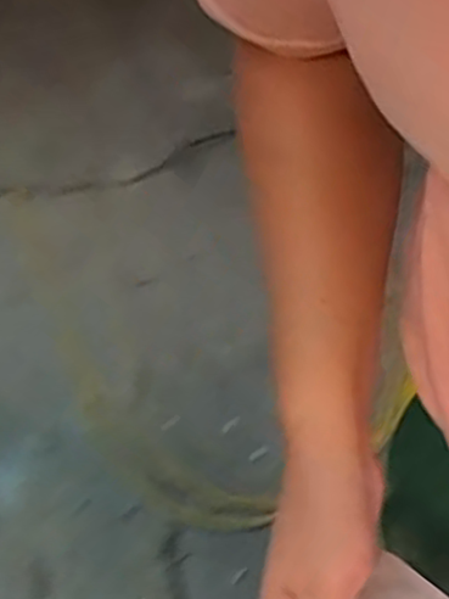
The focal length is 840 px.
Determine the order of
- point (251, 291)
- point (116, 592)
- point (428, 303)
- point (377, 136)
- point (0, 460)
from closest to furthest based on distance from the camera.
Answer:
point (428, 303), point (377, 136), point (116, 592), point (0, 460), point (251, 291)

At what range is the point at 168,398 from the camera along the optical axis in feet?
5.18

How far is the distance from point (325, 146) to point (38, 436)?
3.880ft

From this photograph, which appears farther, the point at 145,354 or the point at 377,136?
the point at 145,354

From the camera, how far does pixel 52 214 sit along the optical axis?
68.03 inches

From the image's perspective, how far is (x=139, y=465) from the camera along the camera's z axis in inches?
58.49

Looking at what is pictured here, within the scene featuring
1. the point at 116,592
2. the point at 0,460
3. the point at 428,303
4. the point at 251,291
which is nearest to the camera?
the point at 428,303

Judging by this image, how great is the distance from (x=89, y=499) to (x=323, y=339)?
3.608 feet

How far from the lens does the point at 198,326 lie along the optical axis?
1.65m

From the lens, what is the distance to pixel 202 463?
4.886ft

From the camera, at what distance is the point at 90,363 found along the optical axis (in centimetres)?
161.5

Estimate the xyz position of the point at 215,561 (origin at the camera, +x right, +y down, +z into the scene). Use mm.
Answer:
(-16, 438, 1366)

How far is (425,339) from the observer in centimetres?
44.3

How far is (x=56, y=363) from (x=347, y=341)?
1337 mm

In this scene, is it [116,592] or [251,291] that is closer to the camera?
[116,592]

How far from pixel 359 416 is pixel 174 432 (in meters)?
1.12

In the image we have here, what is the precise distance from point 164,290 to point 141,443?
0.32 metres

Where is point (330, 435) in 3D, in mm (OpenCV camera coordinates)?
(54, 70, 425)

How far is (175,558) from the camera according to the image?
4.572 ft

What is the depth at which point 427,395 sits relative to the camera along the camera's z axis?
1.581 ft

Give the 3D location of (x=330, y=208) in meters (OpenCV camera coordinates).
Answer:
(0.057, -0.047, 0.456)

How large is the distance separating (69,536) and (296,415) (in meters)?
1.09

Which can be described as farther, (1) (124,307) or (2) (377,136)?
(1) (124,307)
